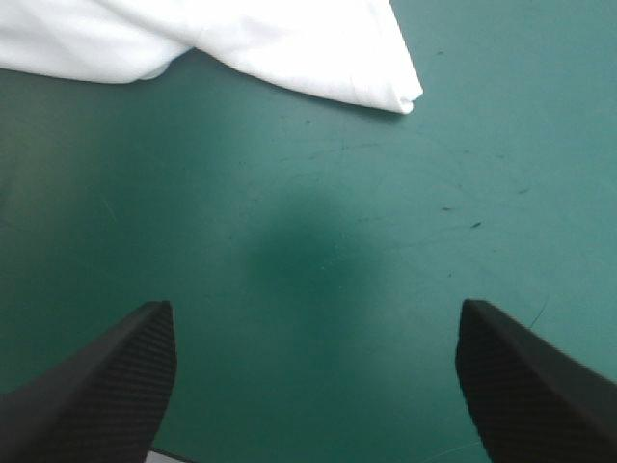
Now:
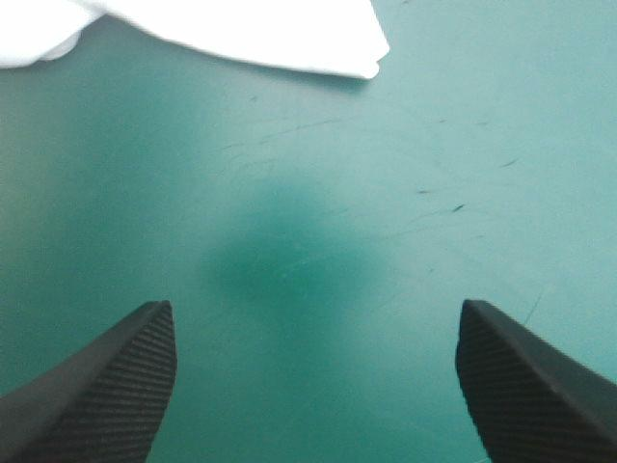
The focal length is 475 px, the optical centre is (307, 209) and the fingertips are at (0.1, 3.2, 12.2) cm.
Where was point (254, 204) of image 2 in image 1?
[298, 209]
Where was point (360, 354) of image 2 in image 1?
[379, 343]
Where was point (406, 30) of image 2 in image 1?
[438, 76]
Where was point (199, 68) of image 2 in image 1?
[263, 94]
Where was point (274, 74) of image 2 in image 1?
[326, 104]
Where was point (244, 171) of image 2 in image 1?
[292, 180]
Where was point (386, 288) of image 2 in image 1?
[408, 288]
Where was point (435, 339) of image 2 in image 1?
[449, 335]
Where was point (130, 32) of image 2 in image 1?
[211, 63]
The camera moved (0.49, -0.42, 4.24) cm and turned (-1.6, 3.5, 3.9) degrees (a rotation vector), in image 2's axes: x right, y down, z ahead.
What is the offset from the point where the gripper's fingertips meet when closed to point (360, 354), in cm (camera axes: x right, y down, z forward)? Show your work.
In image 1: (379, 343)
Lens distortion: small
With the camera's turn undone = (379, 343) rotated by (1.6, -3.5, -3.9) degrees = (357, 324)
Parallax in y = 324 - 354 = -30 px
Pixels from centre = 324 - 209 = 115 px
Depth = (focal length * move down - pixels from centre * move ahead) / parallax = (475 * (-0.42) - 115 * 4.24) / (-30) = (-199.5 - 487.6) / (-30) = -687.1 / (-30) = 22.9 cm
Right of the camera = (x - centre x) * depth / focal length = (360 - 307) * 22.9 / 475 = 2.6 cm
Down from the camera = (y - centre y) * depth / focal length = (354 - 209) * 22.9 / 475 = 7.0 cm
From the fingertips = (right, down, depth) - fingertips = (2.6, 7.0, 22.9) - (0.1, 3.2, 12.2) = (2.5, 3.8, 10.7) cm
Between the fingers? no
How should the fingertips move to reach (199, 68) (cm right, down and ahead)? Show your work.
In image 1: (263, 94)
Lens distortion: small
With the camera's turn undone = (263, 94) rotated by (1.6, -3.5, -3.9) degrees = (225, 83)
Parallax in x = 225 - 199 = 26 px
Pixels from centre = 225 - 307 = -82 px
Depth = (focal length * move right - pixels from centre * move ahead) / parallax = (475 * 0.49 - (-82) * 4.24) / 26 = (232.75 - (-347.68)) / 26 = 580.43 / 26 = 22.3 cm
Right of the camera = (x - centre x) * depth / focal length = (199 - 307) * 22.3 / 475 = -5.1 cm
Down from the camera = (y - centre y) * depth / focal length = (68 - 209) * 22.3 / 475 = -6.6 cm
From the fingertips = (right, down, depth) - fingertips = (-5.1, -6.6, 22.3) - (0.1, 3.2, 12.2) = (-5.2, -9.8, 10.1) cm
Between the fingers? no
